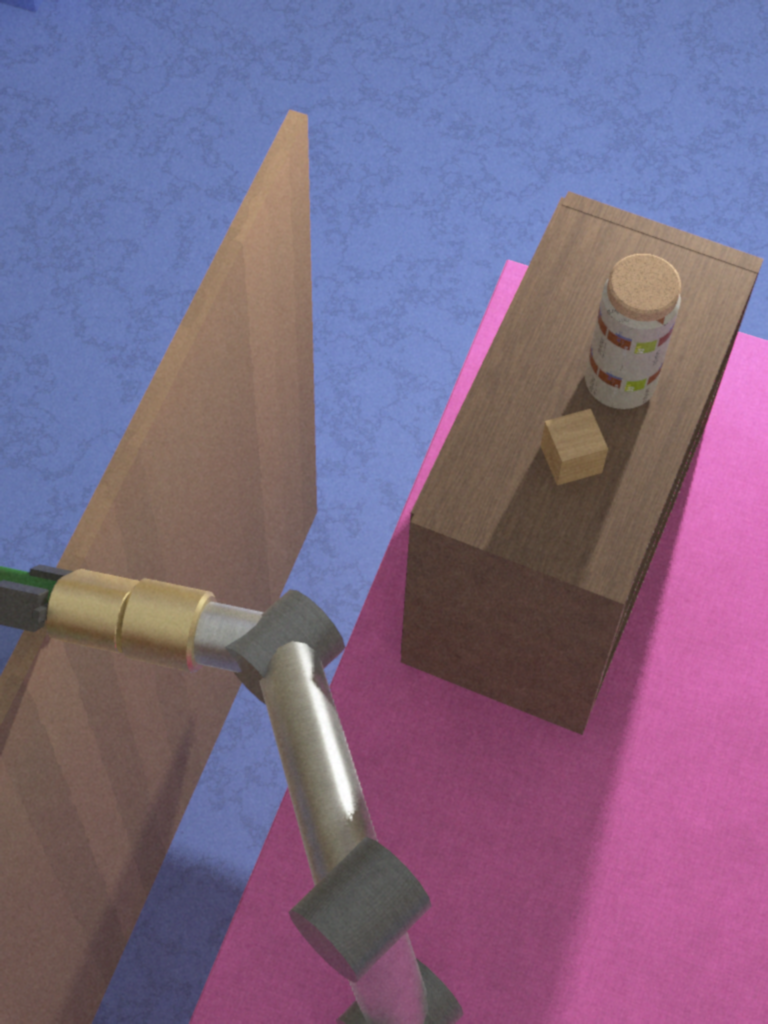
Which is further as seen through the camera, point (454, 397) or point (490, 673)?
point (454, 397)

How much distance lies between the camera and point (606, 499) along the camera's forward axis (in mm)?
1494

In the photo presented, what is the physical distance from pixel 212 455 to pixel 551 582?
0.597m

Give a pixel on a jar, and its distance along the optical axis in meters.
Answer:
(633, 331), 1.428 meters

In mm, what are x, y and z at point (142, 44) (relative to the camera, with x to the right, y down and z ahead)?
(-401, -777, 3056)

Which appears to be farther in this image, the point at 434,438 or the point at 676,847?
the point at 434,438

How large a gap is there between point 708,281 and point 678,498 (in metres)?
0.291

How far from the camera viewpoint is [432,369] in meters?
2.768

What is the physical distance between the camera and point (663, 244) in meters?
1.616

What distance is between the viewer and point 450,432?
4.990ft

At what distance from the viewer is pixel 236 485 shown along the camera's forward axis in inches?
83.17

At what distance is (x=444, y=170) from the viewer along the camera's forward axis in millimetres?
2946

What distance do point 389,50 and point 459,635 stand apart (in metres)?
1.683

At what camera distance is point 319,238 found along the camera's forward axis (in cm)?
287.8

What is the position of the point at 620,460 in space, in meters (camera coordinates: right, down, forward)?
(0.194, -0.042, 1.512)

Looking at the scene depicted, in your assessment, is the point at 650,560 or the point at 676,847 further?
the point at 650,560

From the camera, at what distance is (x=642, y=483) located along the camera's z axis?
150.2cm

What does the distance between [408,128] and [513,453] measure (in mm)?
1581
